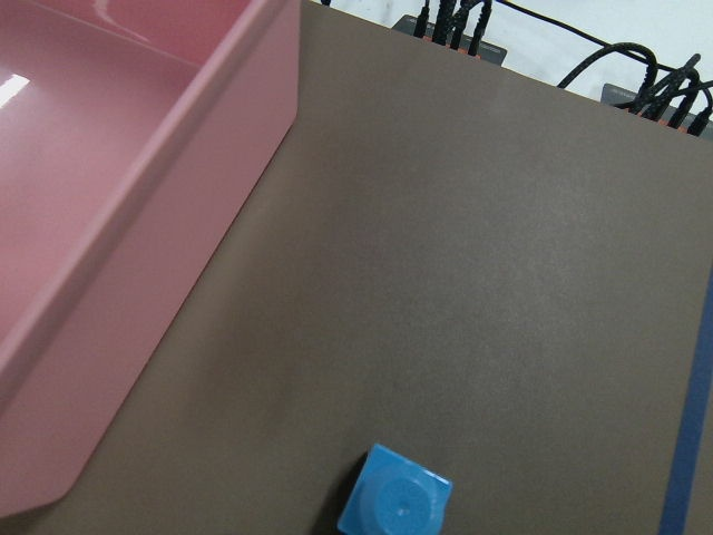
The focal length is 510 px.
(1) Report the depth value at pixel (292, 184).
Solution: Roughly 270 mm from the viewpoint.
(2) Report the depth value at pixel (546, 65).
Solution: Roughly 446 mm from the viewpoint.
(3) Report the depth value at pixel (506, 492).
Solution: Roughly 217 mm from the viewpoint.
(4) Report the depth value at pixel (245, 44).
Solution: Roughly 182 mm from the viewpoint.
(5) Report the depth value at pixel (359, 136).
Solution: Roughly 284 mm from the viewpoint.
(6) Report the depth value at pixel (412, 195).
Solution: Roughly 270 mm from the viewpoint.
